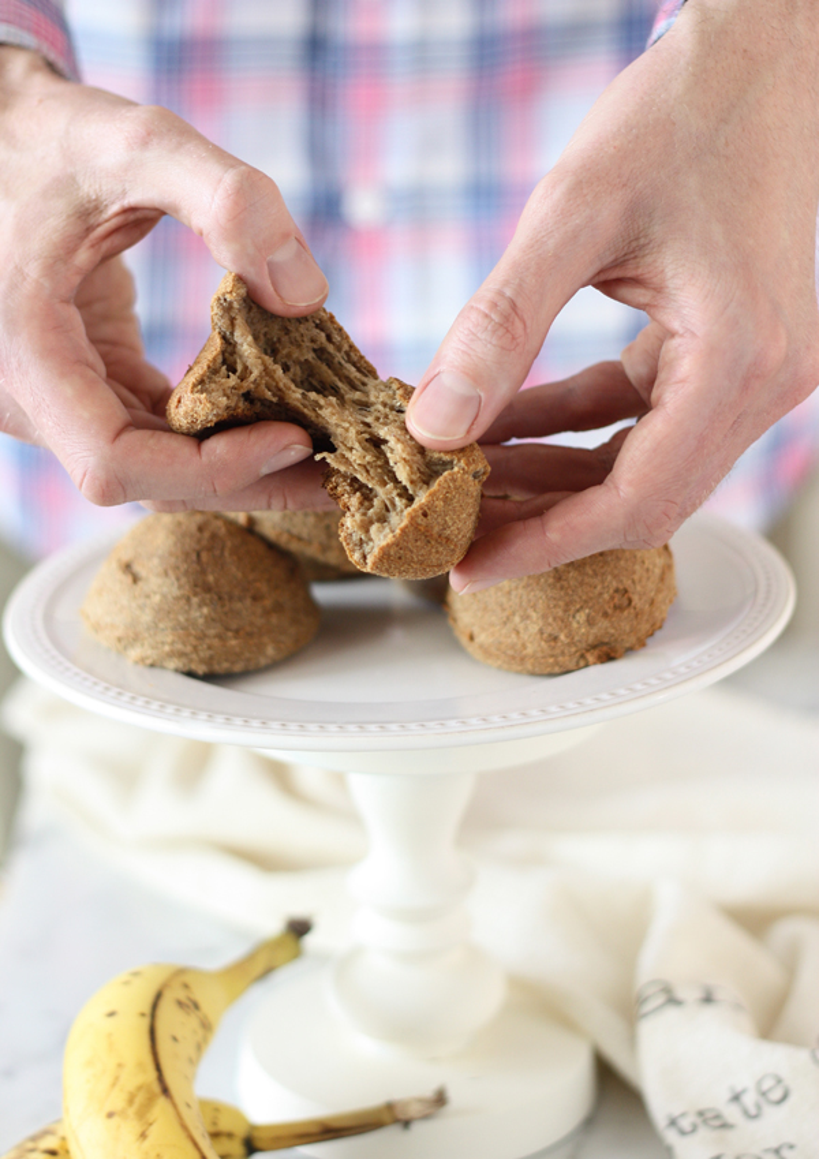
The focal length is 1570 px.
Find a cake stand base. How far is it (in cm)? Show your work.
Pixel: (359, 1070)
Endpoints: (242, 1054), (591, 1098)
Span in the image = √((591 − 242)² + (1098 − 1054)²) = 352 px
Actual span ≈ 10.6 cm
Distance = focal length × actual span / span in the image = 1570 × 10.6 / 352 = 47.3 cm
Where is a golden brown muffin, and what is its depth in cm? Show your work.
Pixel: (341, 429)
Endpoints: (213, 320), (467, 546)
Span in the image = √((467 − 213)² + (546 − 320)²) = 340 px
Actual span ≈ 8.6 cm
Distance = focal length × actual span / span in the image = 1570 × 8.6 / 340 = 39.7 cm
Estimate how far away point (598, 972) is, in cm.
50.3
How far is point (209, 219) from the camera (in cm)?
37.6
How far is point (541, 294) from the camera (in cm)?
37.0
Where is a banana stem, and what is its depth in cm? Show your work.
Pixel: (344, 1122)
Endpoints: (250, 1143), (445, 1102)
Span in the image = √((445 − 250)² + (1143 − 1102)²) = 199 px
Actual span ≈ 5.7 cm
Distance = focal length × actual span / span in the image = 1570 × 5.7 / 199 = 45.0 cm
